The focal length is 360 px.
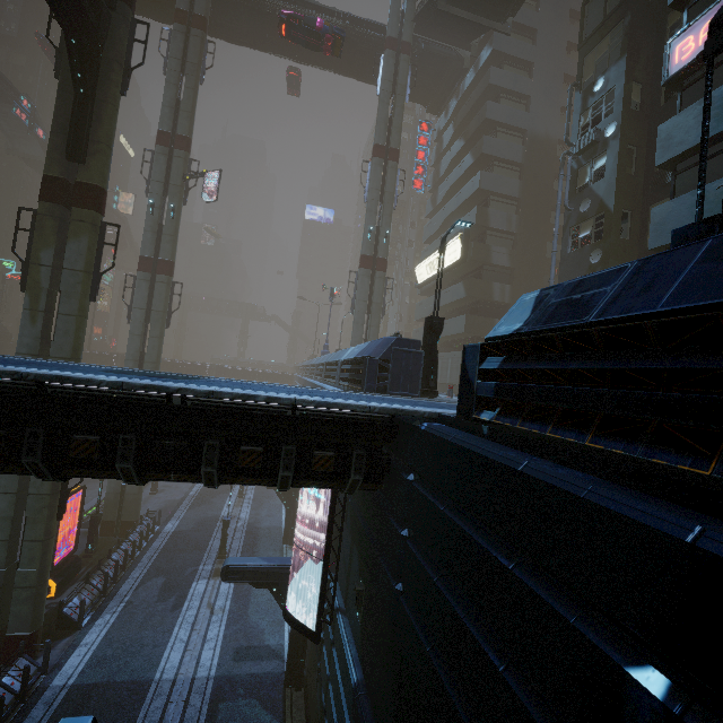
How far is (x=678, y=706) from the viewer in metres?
2.03

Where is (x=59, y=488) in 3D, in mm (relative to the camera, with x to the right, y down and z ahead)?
(-12245, 5150, 14648)

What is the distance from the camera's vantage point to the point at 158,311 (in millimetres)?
25109

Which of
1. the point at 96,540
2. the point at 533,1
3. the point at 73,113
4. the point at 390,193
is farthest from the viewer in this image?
the point at 533,1

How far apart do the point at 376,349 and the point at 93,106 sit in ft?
50.5

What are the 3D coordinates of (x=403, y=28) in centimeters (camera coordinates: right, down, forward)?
(346, -2715, 2950)

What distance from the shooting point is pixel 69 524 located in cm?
2642

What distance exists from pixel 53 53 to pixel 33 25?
112ft

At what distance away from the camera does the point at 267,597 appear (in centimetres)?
1994

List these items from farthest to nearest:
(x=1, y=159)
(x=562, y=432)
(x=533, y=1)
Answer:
1. (x=1, y=159)
2. (x=533, y=1)
3. (x=562, y=432)

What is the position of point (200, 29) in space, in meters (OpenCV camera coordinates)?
(-11.61, -23.90, 26.06)

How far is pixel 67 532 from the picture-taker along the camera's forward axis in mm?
26172

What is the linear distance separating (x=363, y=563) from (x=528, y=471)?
20.4 feet

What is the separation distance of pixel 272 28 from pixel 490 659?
139 feet

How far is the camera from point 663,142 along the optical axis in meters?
12.6

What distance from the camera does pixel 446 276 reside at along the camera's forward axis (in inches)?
1363

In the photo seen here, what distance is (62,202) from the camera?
48.0 ft

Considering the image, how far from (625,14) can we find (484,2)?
11.3 m

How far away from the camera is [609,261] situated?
52.4 feet

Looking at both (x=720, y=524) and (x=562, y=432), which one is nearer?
(x=720, y=524)

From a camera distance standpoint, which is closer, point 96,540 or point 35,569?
point 35,569

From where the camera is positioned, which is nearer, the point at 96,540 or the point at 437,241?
the point at 96,540

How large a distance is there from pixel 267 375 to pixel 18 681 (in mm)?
48539
